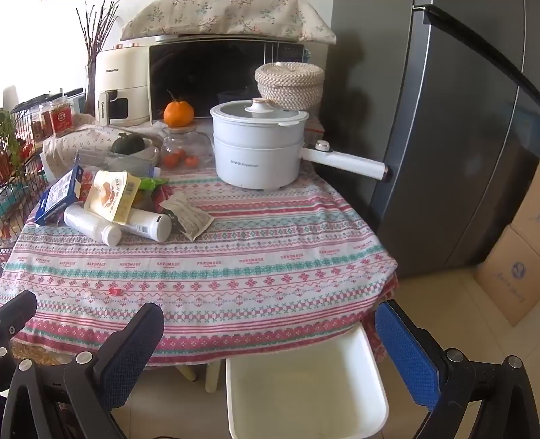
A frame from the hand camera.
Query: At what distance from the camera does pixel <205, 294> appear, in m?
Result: About 0.341m from the camera.
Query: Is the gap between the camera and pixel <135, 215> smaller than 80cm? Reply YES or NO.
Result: YES
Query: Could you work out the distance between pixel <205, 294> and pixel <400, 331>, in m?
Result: I get 0.314m.
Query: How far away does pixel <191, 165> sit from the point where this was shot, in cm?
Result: The depth is 65.4cm.
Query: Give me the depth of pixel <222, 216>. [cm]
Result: Approximately 50.8cm.
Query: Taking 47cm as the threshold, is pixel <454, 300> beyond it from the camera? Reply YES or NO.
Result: YES
